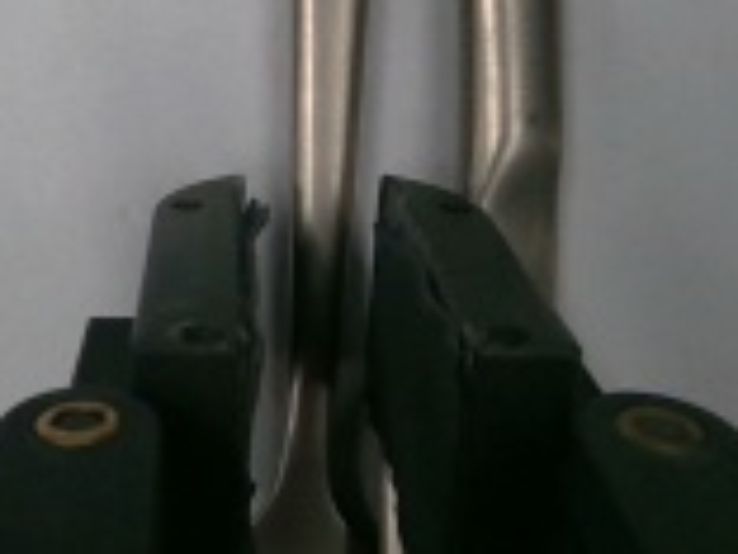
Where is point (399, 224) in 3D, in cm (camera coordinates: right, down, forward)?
(0.2, -0.5, 9.0)

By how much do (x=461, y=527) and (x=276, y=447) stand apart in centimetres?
2.8

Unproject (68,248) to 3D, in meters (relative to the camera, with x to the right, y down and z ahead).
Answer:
(-0.033, -0.003, 0.109)

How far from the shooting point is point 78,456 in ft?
0.206

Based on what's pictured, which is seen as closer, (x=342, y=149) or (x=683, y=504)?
(x=683, y=504)

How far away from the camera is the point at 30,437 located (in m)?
0.064

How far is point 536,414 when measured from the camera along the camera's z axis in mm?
73

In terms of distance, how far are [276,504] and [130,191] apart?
0.120ft

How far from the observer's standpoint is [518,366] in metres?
0.072

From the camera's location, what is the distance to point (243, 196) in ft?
0.311

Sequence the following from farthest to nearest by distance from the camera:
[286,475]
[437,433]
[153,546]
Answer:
[286,475] > [437,433] > [153,546]

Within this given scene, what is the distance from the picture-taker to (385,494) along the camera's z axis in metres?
0.100

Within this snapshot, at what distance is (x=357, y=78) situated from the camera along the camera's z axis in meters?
0.112

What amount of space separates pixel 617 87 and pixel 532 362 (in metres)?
0.056

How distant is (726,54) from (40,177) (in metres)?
0.078

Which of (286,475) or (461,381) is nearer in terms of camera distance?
(461,381)

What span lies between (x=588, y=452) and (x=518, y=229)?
4.9cm

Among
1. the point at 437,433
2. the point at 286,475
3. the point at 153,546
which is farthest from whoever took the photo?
the point at 286,475

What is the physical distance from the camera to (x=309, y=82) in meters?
0.111

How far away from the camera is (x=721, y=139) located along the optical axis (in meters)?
0.121

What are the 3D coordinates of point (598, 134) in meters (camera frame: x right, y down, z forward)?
(0.025, -0.016, 0.119)

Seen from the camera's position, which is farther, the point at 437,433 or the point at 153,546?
the point at 437,433
